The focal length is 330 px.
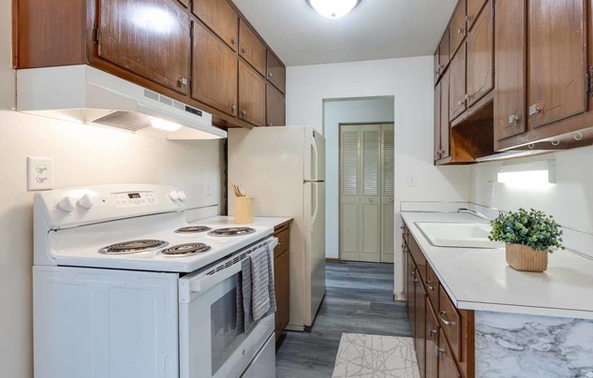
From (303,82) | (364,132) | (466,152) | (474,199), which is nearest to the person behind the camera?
(466,152)

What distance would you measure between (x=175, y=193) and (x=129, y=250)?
683 mm

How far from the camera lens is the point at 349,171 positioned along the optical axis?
15.6 ft

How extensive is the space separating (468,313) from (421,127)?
8.17 feet

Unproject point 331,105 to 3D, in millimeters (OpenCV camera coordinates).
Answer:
(505, -1219, 4733)

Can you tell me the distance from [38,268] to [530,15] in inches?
79.4

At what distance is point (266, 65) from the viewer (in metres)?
2.89

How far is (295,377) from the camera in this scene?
2.01m

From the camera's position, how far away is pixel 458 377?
3.24 ft

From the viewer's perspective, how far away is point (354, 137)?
470 centimetres

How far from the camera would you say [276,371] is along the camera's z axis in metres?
2.07

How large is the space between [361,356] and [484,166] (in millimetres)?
1729

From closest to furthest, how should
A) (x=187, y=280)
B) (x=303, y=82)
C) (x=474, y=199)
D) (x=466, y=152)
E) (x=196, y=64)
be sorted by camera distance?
1. (x=187, y=280)
2. (x=196, y=64)
3. (x=466, y=152)
4. (x=474, y=199)
5. (x=303, y=82)

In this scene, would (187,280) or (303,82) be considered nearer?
(187,280)

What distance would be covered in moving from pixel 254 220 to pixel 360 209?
2610 millimetres

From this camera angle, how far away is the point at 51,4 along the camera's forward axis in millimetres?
1142

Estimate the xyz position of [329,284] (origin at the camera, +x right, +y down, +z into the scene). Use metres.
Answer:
(0.38, 1.10, 3.72)

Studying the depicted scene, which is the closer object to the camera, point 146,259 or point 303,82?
point 146,259

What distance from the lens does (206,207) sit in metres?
2.54

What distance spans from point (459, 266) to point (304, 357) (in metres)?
1.43

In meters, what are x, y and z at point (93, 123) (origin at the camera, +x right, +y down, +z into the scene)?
(-0.90, -0.29, 1.45)

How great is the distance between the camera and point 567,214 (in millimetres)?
1456

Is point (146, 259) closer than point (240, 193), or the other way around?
point (146, 259)
